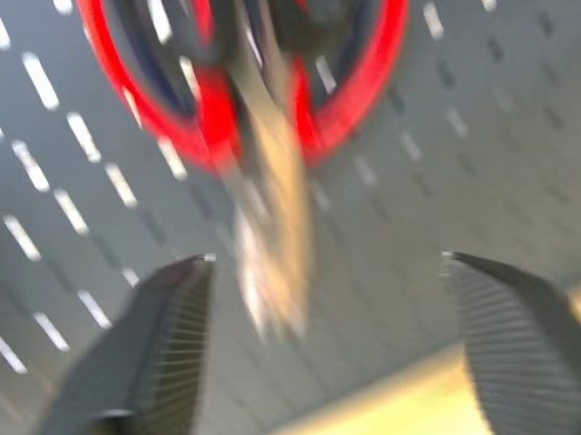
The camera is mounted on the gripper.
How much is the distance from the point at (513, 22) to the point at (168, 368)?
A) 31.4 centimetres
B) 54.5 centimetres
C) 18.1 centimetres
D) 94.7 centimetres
C
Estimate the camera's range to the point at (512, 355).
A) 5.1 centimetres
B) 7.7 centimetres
B
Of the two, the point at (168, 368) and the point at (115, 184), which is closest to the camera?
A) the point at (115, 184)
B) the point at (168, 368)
B
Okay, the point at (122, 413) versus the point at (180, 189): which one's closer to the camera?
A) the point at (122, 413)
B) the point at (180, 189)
A
